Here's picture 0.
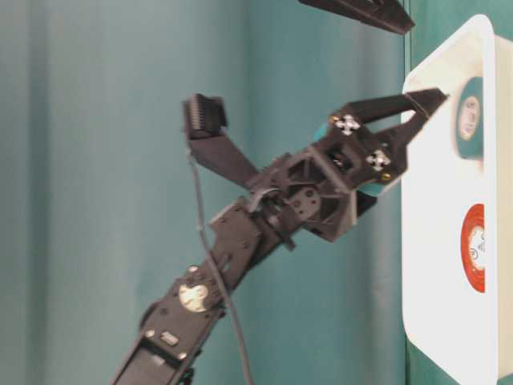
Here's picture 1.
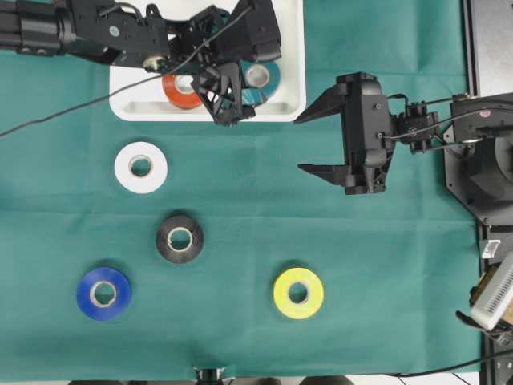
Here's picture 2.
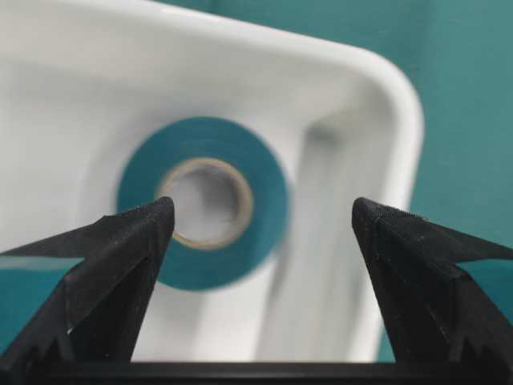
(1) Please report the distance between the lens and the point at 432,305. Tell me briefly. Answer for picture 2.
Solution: Roughly 10.4 centimeters from the viewpoint.
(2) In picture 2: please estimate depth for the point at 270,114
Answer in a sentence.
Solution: The depth is 22.5 centimeters.
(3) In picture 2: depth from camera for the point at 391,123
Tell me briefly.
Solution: Approximately 19.2 centimeters.
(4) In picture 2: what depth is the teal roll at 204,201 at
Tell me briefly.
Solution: Depth: 22.1 centimeters.
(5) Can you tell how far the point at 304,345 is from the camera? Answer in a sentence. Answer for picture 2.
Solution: It's about 21.2 centimeters away.
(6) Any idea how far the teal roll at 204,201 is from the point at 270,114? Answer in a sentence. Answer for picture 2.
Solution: My estimate is 4.8 centimeters.
